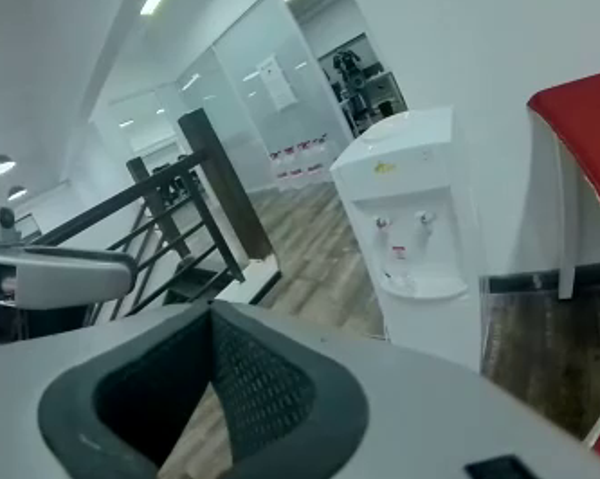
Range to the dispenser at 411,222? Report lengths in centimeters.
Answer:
Around 67.9 cm.
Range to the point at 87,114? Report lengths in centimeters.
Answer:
Around 231.5 cm.
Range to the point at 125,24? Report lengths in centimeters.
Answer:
Around 123.5 cm.
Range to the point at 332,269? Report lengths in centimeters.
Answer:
Around 179.8 cm.
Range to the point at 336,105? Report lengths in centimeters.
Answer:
Around 283.4 cm.
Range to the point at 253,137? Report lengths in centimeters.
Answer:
Around 351.7 cm.
